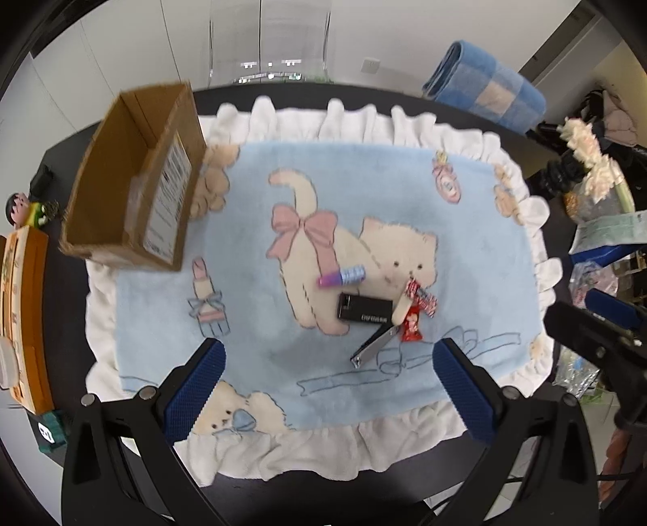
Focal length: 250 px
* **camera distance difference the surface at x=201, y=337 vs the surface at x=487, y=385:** 18.8 cm
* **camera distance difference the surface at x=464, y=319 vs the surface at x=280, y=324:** 4.3 cm
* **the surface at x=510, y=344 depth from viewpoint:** 32.8 cm
